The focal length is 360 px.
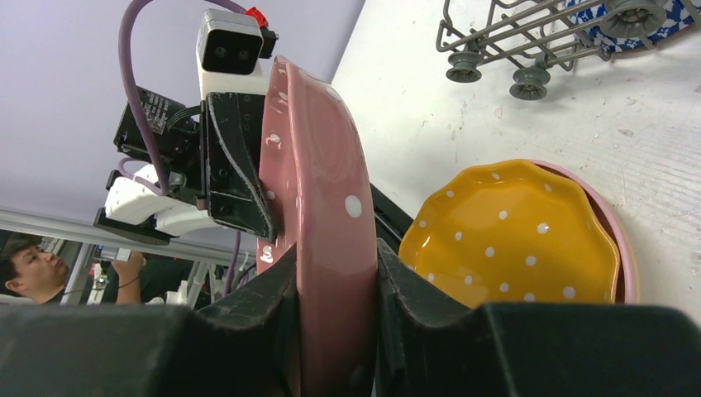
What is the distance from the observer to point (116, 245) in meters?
0.715

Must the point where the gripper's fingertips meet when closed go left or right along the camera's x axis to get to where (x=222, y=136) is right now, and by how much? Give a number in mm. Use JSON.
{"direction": "left", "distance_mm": 88}

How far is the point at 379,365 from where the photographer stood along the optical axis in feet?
0.328

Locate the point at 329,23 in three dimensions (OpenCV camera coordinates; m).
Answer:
(-0.038, -0.358, 0.733)

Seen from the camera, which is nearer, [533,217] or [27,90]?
[533,217]

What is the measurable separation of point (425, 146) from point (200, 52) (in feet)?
0.906

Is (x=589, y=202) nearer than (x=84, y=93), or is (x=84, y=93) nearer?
(x=589, y=202)

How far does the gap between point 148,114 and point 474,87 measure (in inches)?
13.14

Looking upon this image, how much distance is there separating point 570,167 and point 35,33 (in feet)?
2.510

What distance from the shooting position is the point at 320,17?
0.723m

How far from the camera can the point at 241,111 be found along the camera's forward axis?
276mm

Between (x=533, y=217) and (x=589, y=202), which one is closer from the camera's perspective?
(x=589, y=202)

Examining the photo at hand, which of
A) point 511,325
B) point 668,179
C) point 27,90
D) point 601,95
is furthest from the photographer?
point 27,90

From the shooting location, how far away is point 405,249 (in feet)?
1.180

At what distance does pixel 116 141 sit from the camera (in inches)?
12.35

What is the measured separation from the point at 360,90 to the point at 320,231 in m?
0.580

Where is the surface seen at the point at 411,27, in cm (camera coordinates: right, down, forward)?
(9.8, -26.2, 55.0)

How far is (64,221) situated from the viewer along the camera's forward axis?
26.54 inches

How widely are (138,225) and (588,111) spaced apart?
60.7cm

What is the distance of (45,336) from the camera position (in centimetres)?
3.1

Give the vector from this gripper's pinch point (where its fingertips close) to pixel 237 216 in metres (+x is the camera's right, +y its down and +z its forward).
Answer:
(-0.082, -0.004, 0.127)

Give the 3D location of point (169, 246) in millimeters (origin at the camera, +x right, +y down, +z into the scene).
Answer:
(-386, 106, 775)

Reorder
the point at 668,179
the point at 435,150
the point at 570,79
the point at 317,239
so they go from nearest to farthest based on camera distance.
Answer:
1. the point at 317,239
2. the point at 668,179
3. the point at 570,79
4. the point at 435,150

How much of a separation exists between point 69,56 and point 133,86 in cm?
42.0

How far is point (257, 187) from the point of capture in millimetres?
252

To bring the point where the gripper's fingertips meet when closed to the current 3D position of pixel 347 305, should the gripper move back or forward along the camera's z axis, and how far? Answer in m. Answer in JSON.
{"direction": "back", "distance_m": 0.054}

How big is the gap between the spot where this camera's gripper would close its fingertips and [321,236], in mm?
54
